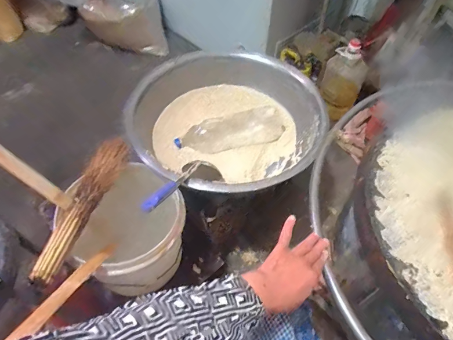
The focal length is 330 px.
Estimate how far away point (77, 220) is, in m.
0.66
